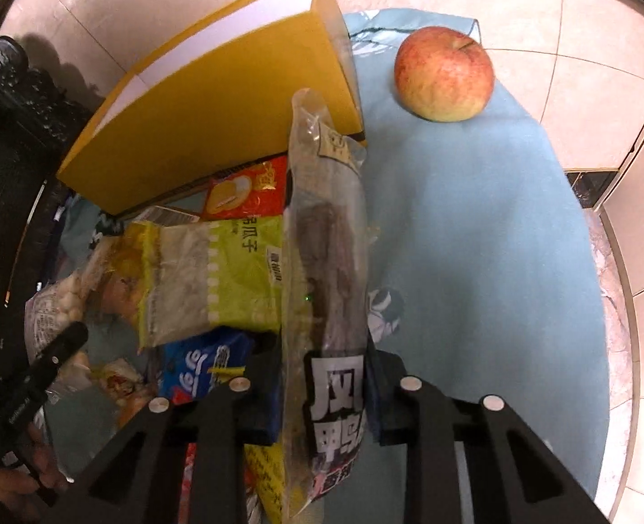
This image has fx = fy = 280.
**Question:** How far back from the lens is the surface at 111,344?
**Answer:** about 8.8 inches

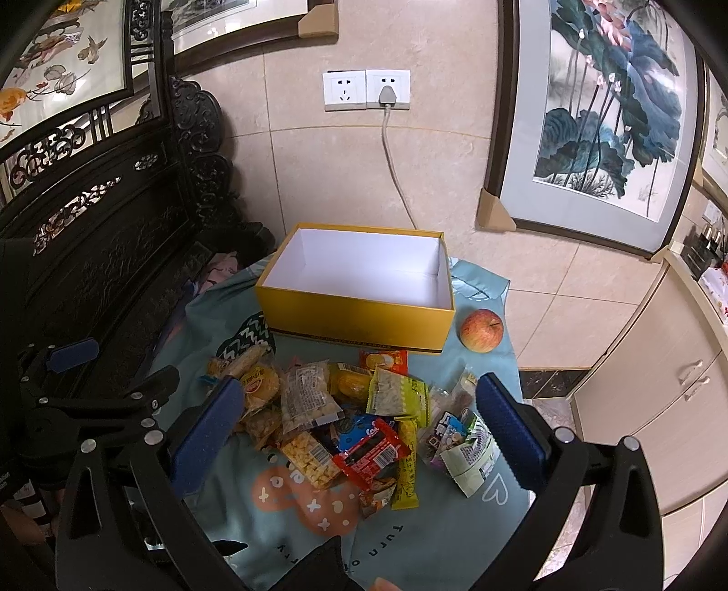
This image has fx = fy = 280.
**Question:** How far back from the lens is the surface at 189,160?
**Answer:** about 19.2 inches

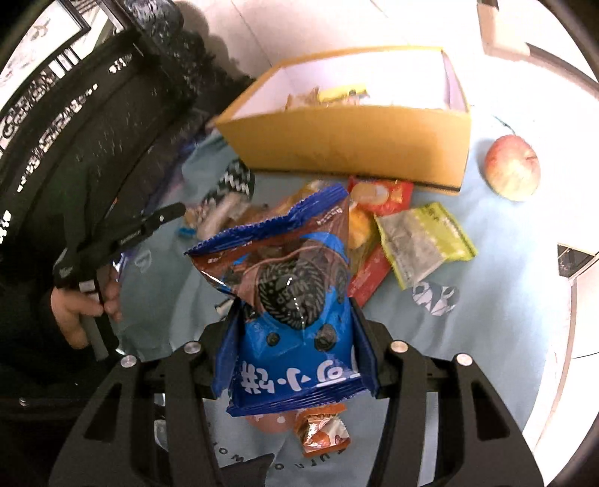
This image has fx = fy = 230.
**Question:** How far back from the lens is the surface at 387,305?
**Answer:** about 8.2 inches

